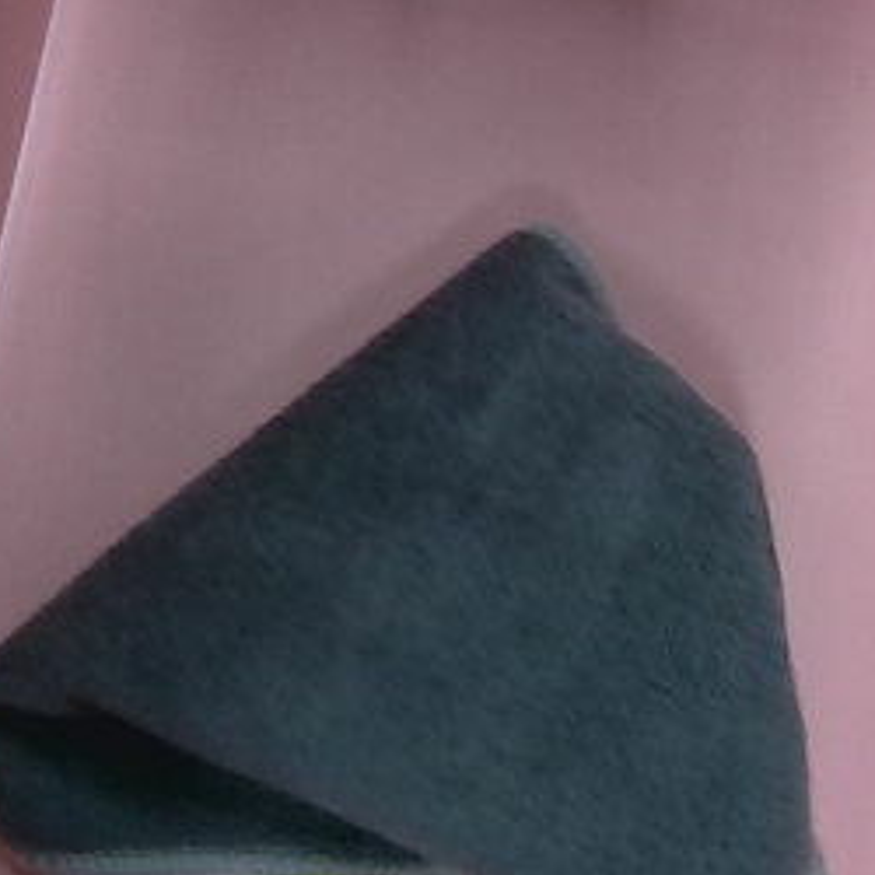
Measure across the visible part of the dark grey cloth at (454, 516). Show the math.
True span ≈ 12.9 cm
Edges: (369, 871), (523, 235)
Apparent span = sqrt((523 - 369)^2 + (871 - 235)^2) = 654 px
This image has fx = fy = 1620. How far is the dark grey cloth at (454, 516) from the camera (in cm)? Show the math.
Depth = focal length * true span / apparent span = 1620 * 12.9 / 654 = 32.0 cm
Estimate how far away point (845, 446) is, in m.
0.345
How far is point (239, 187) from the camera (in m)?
0.339
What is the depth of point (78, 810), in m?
0.310
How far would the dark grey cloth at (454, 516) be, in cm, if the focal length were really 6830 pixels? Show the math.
Depth = focal length * true span / apparent span = 6830 * 12.9 / 654 = 134.7 cm
